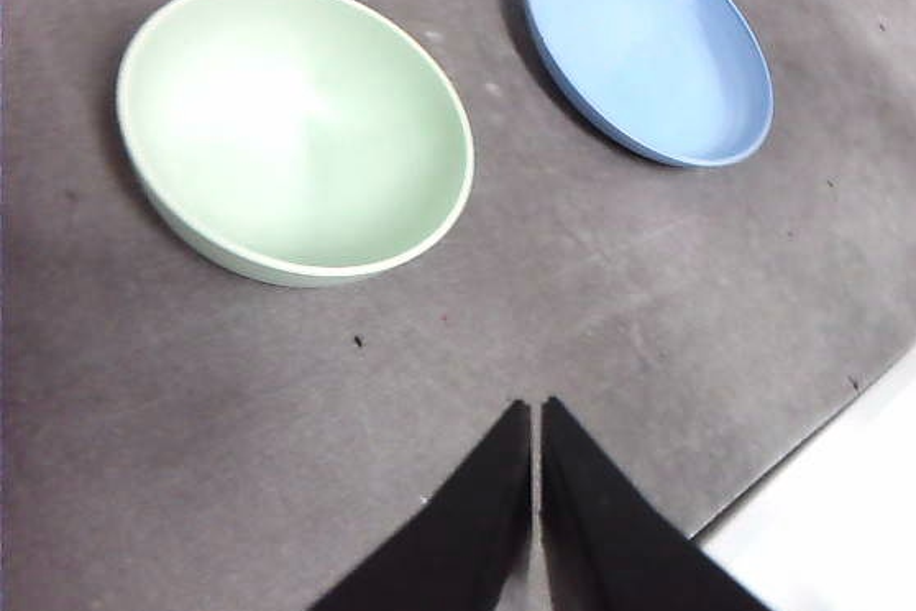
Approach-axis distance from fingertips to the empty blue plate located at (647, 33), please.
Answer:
around 44 centimetres
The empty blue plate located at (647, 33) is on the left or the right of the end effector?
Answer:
right
